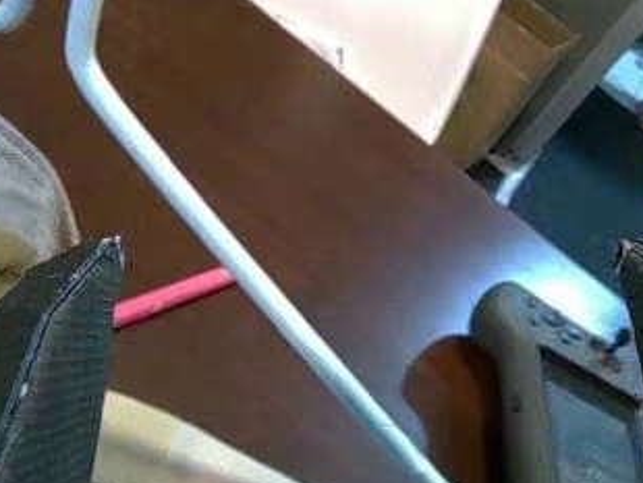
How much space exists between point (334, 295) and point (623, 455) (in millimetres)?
159

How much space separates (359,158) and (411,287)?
10.6 centimetres

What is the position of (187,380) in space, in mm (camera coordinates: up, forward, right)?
(-57, 361, -56)

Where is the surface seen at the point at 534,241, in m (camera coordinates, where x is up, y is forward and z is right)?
(0.002, 0.597, 0.148)

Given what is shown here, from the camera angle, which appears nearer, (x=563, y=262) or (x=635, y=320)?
(x=635, y=320)

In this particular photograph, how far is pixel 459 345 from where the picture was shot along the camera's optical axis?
0.48 m

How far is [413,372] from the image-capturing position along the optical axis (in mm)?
443

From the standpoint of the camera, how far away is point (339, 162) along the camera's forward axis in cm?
53.8

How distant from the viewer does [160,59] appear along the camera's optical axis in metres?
0.51

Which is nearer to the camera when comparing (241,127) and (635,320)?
(635,320)

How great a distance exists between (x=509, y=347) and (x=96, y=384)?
1.213 ft

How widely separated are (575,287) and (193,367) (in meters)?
0.31

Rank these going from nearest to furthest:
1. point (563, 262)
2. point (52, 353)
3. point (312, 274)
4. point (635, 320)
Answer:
point (52, 353), point (635, 320), point (312, 274), point (563, 262)

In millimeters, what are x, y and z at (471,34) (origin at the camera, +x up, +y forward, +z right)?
(280, 1121, 201)

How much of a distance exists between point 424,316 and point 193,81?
0.651 ft

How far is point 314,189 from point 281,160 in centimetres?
2.7

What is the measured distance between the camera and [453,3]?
1121 mm

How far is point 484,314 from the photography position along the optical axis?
469 millimetres

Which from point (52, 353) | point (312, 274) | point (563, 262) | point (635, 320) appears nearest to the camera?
point (52, 353)

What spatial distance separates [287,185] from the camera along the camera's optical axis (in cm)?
49.3

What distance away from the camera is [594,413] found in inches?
17.02

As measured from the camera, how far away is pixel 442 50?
1.14 meters
